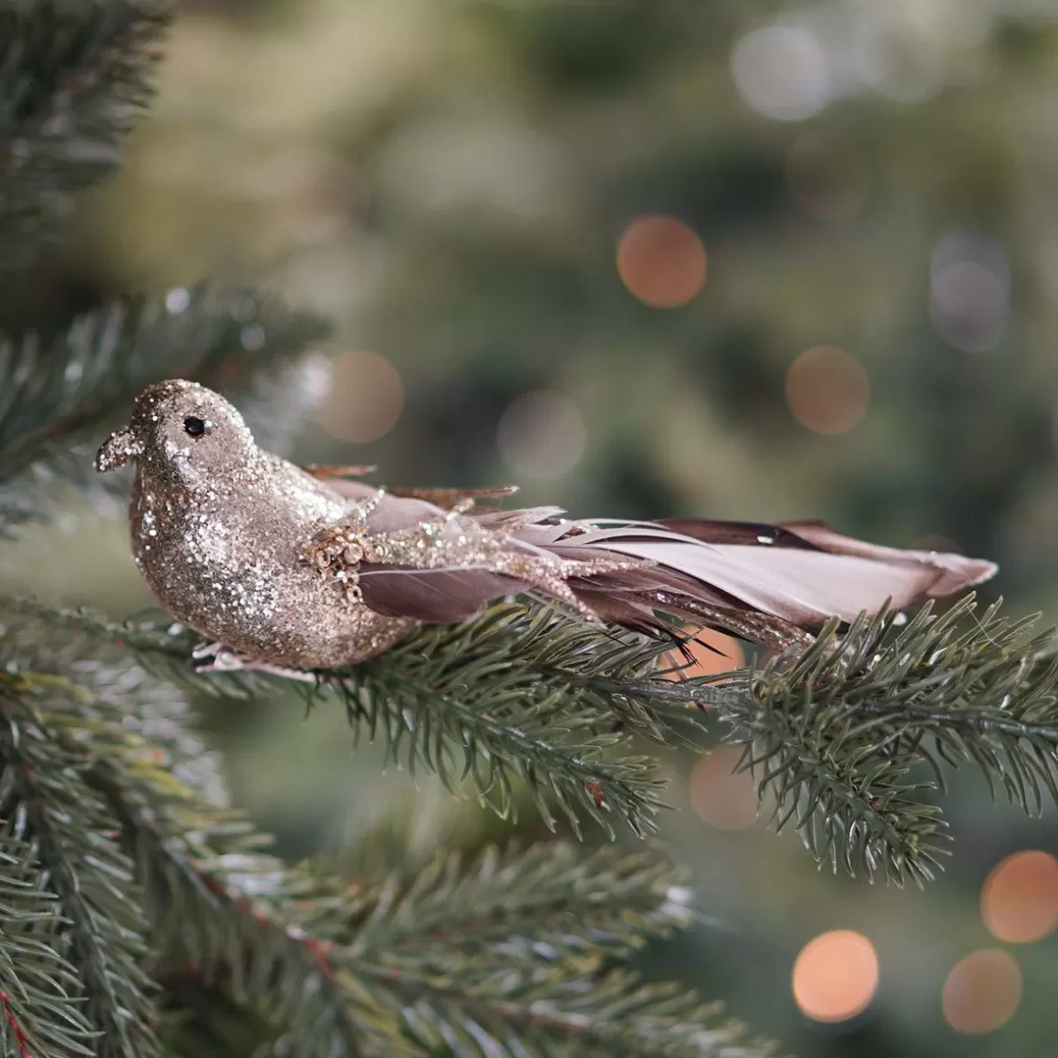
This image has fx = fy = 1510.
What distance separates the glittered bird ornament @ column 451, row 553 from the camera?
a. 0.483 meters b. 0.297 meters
b.
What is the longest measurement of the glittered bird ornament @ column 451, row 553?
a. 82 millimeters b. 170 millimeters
b.
